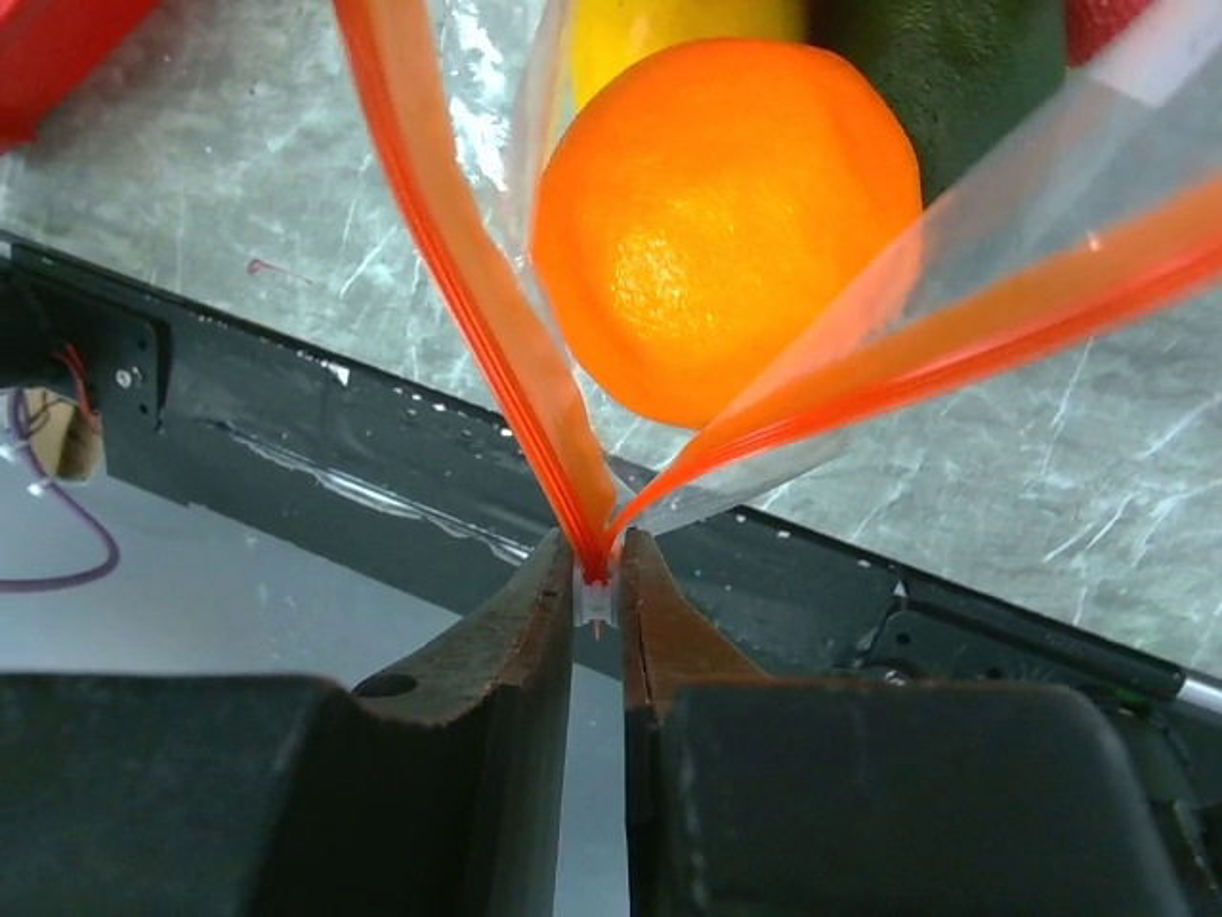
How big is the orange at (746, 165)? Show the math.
Real size ≈ 6.7 cm
Opposite edges: (567, 343), (848, 65)
Size in pixels = √((848 - 567)² + (343 - 65)²) = 395 px
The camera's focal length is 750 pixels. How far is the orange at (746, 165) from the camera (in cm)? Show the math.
Distance = focal length · real size / size in pixels = 750 · 6.7 / 395 = 12.7 cm
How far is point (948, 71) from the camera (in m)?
0.149
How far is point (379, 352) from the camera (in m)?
0.383
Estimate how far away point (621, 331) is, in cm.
12.8
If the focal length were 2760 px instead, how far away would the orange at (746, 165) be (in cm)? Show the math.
Distance = focal length · real size / size in pixels = 2760 · 6.7 / 395 = 46.8 cm
